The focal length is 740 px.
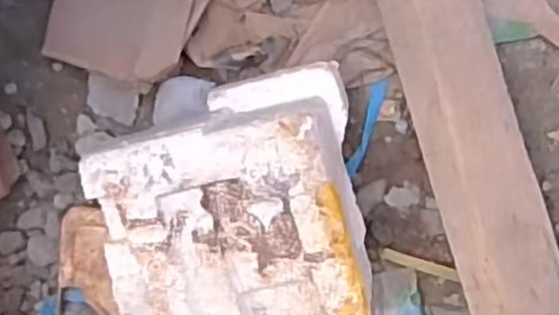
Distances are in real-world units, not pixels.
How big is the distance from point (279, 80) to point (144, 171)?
10.8 centimetres

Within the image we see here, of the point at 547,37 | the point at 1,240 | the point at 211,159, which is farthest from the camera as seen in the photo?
the point at 1,240

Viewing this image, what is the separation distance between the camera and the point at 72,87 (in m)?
0.57

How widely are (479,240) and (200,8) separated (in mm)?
248

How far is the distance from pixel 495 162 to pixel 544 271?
0.255 feet

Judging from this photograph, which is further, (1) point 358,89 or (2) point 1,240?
(2) point 1,240

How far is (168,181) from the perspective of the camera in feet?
1.53

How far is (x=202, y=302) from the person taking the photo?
493 mm

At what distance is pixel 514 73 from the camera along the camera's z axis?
1.744 feet

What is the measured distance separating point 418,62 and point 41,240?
322mm

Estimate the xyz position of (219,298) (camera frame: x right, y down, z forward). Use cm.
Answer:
(-3.9, 9.1, 49.0)

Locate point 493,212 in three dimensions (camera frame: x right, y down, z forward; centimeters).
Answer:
(13.8, 3.5, 47.3)

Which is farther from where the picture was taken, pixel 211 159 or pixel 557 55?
pixel 557 55

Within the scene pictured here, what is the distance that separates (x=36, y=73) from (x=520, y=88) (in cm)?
36.7

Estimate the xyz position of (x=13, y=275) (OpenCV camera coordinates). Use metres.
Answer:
(-0.209, 0.092, 0.598)

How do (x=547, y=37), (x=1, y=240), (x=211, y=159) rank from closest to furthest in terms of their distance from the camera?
(x=211, y=159) < (x=547, y=37) < (x=1, y=240)

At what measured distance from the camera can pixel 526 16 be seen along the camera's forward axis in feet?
1.67

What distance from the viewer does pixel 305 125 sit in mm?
449

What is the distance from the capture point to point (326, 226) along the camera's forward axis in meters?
0.46

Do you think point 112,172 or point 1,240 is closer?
point 112,172

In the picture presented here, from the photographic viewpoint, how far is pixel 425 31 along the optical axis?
47.7 centimetres

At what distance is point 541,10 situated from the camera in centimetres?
50.7

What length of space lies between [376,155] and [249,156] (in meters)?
0.13
